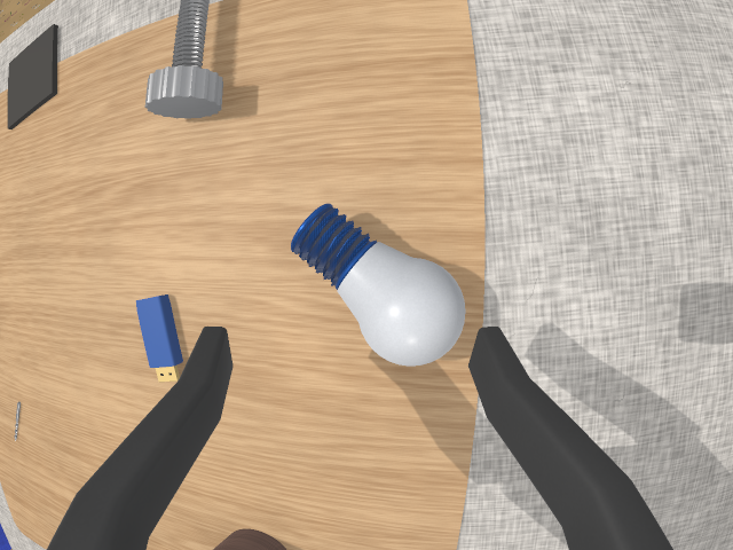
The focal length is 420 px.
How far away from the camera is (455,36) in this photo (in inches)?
6.77

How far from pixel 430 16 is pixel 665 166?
0.131m

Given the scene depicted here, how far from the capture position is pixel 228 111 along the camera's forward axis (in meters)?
0.196

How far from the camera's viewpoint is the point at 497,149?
0.175 metres

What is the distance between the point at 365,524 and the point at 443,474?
5.3cm

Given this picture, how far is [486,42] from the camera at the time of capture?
0.171 meters

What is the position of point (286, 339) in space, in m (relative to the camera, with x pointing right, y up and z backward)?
(-0.038, -0.031, -0.199)

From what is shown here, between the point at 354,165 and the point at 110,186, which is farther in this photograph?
the point at 110,186

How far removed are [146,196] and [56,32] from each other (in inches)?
6.93

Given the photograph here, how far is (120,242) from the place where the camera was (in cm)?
21.6

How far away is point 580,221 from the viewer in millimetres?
170

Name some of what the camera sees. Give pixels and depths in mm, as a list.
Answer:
- bolt [187,83]: 164 mm
- plug [160,337]: 203 mm
- bulb [384,289]: 150 mm
- tile [32,77]: 221 mm

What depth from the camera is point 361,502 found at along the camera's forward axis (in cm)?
19.9

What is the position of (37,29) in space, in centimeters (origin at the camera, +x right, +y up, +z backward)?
(-26.2, 20.4, -22.7)

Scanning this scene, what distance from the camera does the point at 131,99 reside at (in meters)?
0.208

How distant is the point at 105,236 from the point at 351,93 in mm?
165

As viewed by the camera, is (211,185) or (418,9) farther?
(211,185)

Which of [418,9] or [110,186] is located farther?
[110,186]
